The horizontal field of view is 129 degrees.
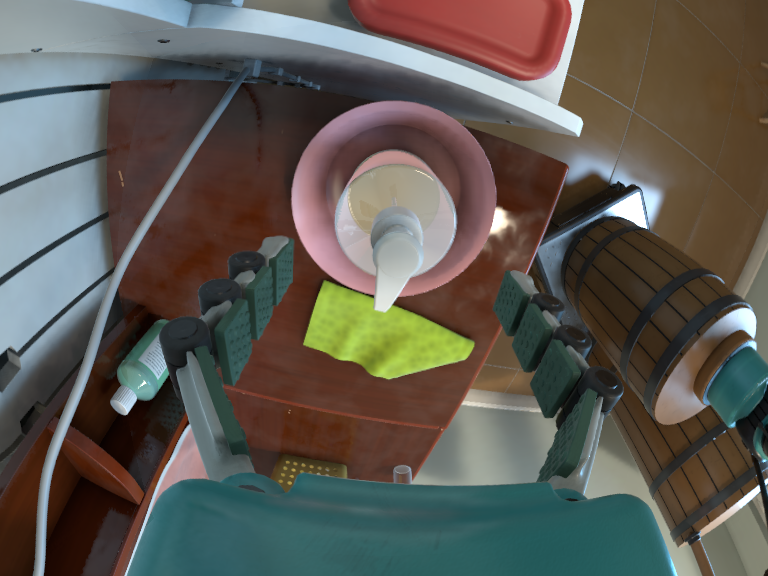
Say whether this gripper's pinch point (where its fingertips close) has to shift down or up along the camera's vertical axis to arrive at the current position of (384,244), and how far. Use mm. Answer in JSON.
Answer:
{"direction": "up", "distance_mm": 20}

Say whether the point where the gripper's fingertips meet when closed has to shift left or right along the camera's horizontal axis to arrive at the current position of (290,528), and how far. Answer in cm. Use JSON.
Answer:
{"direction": "left", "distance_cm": 1.8}

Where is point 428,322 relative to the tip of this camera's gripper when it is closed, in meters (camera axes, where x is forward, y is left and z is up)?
(0.221, -0.042, -0.040)

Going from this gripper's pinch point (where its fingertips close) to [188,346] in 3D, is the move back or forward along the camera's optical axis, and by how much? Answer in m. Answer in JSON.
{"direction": "back", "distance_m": 0.073}

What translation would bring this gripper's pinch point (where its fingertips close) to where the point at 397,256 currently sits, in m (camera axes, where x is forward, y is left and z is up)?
(0.022, 0.000, 0.014)

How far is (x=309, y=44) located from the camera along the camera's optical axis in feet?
0.544

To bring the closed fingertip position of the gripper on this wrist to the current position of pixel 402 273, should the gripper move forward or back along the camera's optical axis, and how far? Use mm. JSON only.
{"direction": "forward", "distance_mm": 27}

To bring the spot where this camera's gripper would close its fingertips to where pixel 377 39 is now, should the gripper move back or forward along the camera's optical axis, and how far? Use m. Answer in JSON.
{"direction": "forward", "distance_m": 0.026}

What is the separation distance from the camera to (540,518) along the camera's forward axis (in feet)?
0.125

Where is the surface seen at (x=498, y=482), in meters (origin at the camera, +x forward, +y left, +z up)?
(1.094, -0.433, -0.735)

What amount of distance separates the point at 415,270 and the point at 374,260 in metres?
0.022

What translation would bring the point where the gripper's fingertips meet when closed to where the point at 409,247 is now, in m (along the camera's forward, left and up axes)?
(0.020, -0.006, 0.018)

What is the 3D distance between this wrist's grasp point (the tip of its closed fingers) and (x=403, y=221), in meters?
0.055

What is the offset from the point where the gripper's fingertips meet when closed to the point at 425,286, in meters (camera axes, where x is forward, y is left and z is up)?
(0.147, -0.030, -0.001)

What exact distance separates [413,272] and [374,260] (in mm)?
21

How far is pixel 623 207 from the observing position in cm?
92.2

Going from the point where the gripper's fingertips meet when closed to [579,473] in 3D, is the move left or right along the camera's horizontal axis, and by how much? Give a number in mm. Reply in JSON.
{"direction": "right", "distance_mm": 40}

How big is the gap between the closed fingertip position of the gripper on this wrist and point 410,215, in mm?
60

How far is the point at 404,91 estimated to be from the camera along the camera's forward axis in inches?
14.81

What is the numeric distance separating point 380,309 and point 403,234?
0.047 meters
